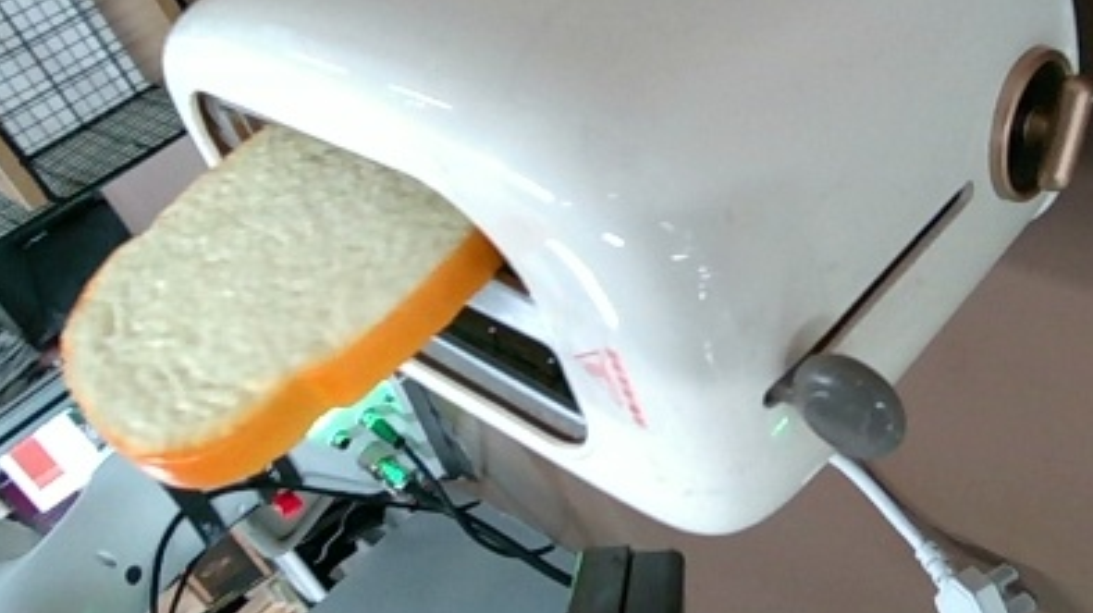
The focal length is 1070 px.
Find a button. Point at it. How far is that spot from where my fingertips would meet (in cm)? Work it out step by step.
Where the fingertips would meet: pixel (641, 583), depth ≈ 15.5 cm
Button: pixel (853, 403), depth ≈ 20.3 cm
Forward = object depth − fingertip depth = 20.3 − 15.5 = 4.8 cm
Right of the fingertips ≈ 3.7 cm
Down from the fingertips ≈ -1.8 cm
Distance = √(forward² + right² + down²) = √(4.8² + 3.7² + (-1.8)²) = 6.3 cm
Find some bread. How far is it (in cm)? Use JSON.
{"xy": [284, 298], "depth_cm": 25.2}
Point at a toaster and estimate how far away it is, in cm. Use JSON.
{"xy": [639, 101], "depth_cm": 20.7}
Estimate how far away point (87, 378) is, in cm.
25.5
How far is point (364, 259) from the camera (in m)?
0.253
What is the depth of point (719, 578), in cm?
74.5
